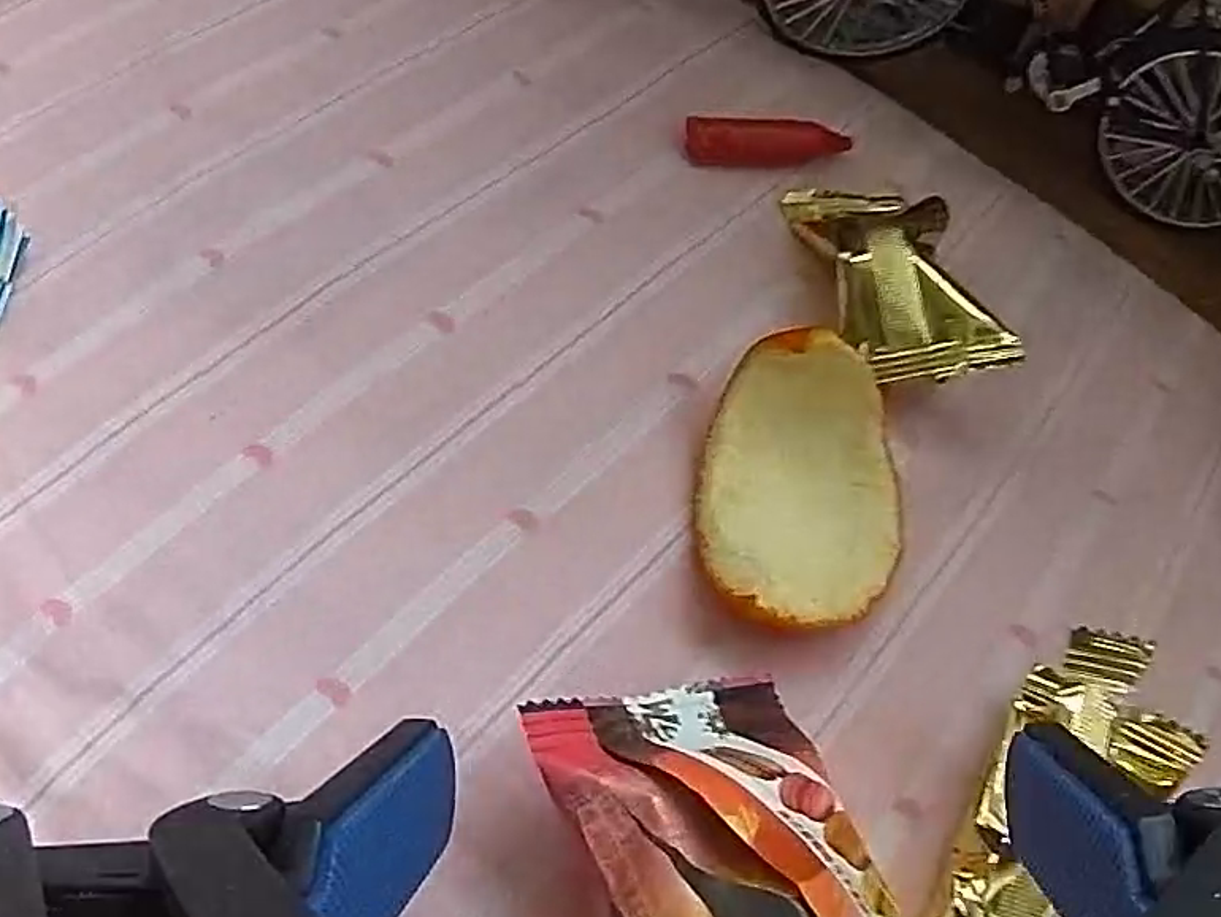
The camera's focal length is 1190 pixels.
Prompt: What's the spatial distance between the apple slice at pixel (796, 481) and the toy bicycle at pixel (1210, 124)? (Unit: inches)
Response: 7.5 in

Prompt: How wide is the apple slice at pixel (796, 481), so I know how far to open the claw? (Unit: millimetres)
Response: 40 mm

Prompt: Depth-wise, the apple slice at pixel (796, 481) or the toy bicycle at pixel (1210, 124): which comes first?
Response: the apple slice

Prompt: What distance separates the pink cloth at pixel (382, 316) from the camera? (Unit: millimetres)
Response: 236 mm

